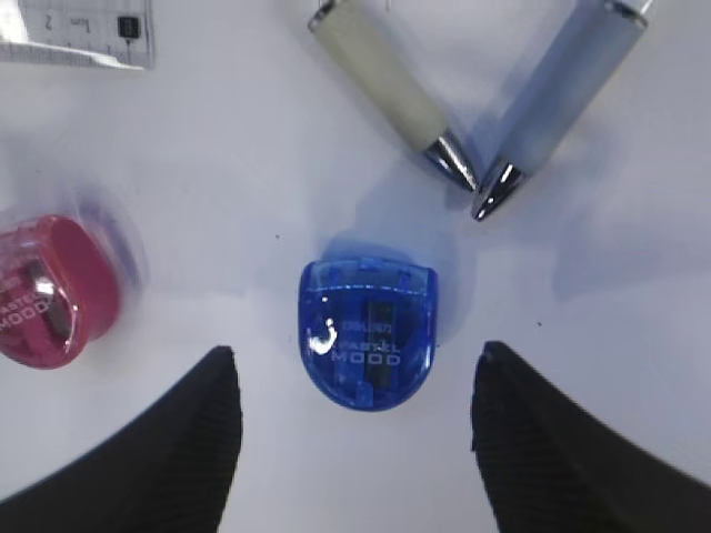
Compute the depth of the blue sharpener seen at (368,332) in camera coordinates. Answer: 13.9 centimetres
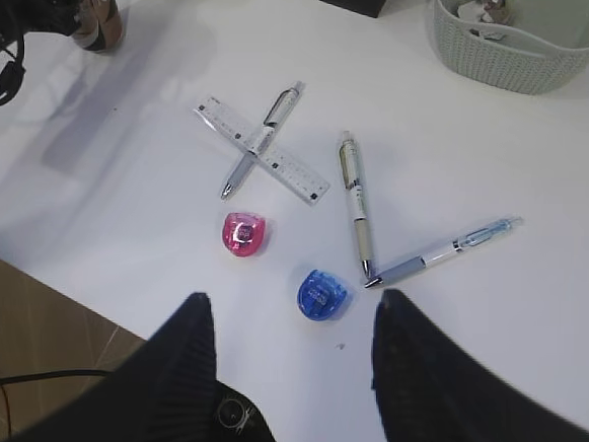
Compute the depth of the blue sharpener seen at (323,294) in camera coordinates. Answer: 43.3 centimetres
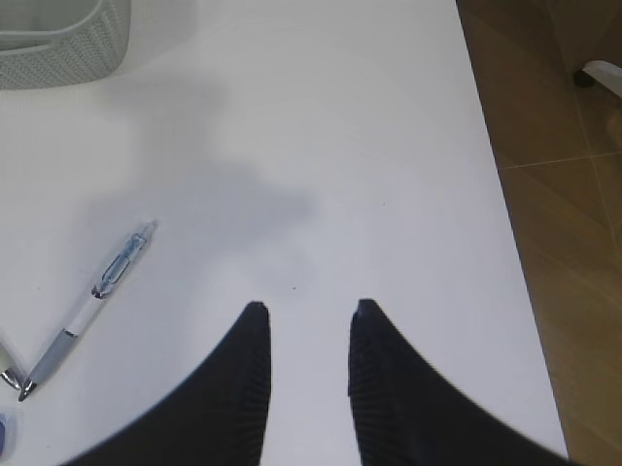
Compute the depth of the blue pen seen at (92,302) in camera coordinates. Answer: 35.1 centimetres
